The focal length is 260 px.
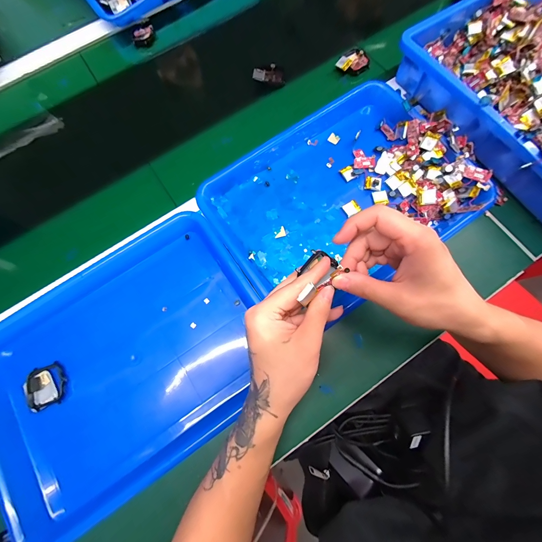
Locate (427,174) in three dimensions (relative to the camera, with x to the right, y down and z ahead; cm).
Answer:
(21.4, -13.2, 35.2)

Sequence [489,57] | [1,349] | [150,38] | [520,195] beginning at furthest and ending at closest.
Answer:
[150,38], [489,57], [520,195], [1,349]

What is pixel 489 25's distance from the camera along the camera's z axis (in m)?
0.381

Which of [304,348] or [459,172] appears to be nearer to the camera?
[304,348]

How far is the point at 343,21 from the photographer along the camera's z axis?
111.4cm

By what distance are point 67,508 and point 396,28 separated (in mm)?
1645

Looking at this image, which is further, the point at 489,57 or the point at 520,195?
the point at 489,57

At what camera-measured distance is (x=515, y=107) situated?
340mm

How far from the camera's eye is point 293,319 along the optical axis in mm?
259

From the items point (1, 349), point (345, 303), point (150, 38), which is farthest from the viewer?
point (150, 38)

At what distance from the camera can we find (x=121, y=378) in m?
0.316

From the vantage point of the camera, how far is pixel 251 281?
0.313 metres

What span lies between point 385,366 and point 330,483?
205 millimetres

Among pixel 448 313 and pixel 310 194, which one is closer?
pixel 448 313

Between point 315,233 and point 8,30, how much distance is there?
707mm

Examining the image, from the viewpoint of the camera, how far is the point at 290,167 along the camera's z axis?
37.7cm

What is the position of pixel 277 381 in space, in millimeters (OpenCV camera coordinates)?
(5, 89, 205)

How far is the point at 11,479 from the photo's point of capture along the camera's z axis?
0.269 meters

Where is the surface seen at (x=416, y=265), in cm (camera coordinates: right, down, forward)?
(11.5, -0.4, 20.4)

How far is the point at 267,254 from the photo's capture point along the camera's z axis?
1.112 feet

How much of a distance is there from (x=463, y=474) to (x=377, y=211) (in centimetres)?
29.9

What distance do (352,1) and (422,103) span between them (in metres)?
1.026

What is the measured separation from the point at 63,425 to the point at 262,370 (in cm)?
27.5
